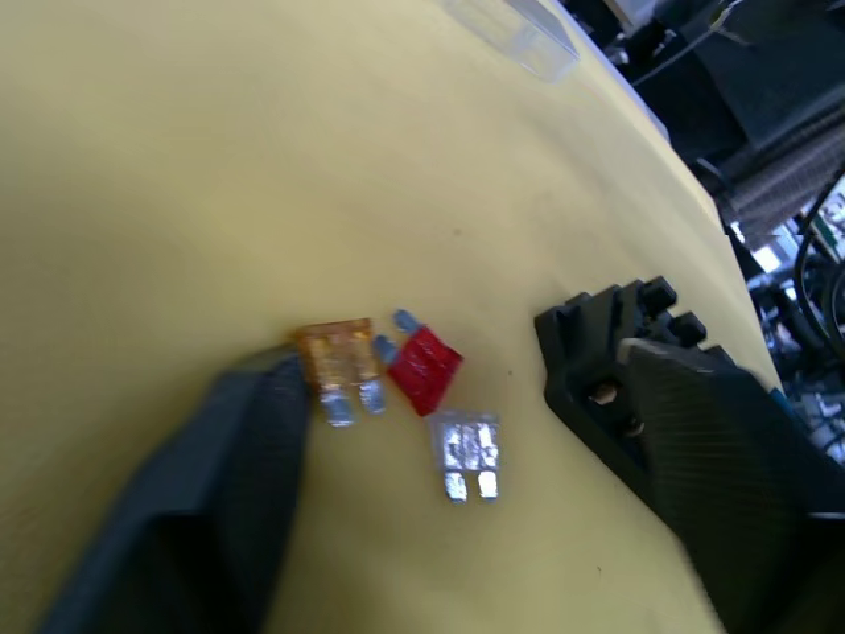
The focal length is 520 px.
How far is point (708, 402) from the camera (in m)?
0.07
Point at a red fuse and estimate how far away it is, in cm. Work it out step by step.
Pixel: (424, 369)
Edges: (381, 336), (445, 389)
Span in pixels = √((445 − 381)² + (389 − 336)²) = 83 px
True span ≈ 1.9 cm
Depth = focal length × true span ÷ span in pixels = 520 × 1.9 ÷ 83 = 11.9 cm
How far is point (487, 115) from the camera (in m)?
0.23
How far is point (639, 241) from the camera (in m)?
0.28
